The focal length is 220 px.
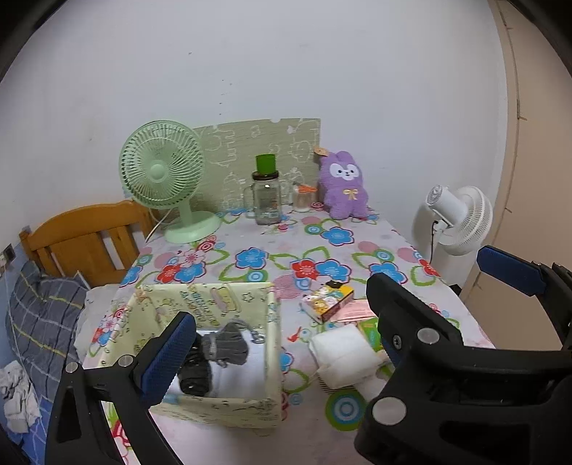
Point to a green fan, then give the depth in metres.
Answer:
[165,178], 0.425 metres

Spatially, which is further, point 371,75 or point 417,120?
point 417,120

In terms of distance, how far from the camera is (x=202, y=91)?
1.748ft

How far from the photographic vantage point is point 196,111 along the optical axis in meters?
0.56

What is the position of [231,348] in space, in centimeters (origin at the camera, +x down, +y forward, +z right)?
(14.1, 24.1, -6.8)

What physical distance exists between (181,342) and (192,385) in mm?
175

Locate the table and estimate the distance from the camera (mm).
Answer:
(270,250), 501 mm

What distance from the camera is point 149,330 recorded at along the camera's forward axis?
0.821 feet

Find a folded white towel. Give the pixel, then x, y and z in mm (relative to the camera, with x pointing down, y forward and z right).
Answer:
(343, 354), at (148, 238, 70)

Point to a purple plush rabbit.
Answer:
(344,185)

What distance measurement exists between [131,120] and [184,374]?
0.72m

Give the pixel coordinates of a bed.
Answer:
[41,319]

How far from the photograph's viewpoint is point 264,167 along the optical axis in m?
0.55

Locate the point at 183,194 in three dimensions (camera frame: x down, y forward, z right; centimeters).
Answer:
(-9.1, 47.9, -23.8)

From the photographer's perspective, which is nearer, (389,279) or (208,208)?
(389,279)

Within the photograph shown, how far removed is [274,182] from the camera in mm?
570

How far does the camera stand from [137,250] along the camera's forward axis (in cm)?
71.8

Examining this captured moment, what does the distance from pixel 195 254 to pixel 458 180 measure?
109.1cm

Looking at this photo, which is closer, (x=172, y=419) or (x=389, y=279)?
(x=389, y=279)

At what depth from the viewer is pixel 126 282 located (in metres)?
0.41

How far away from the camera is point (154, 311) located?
270 mm

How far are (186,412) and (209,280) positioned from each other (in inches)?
11.21

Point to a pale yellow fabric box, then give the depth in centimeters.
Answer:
[212, 305], 26.9 centimeters
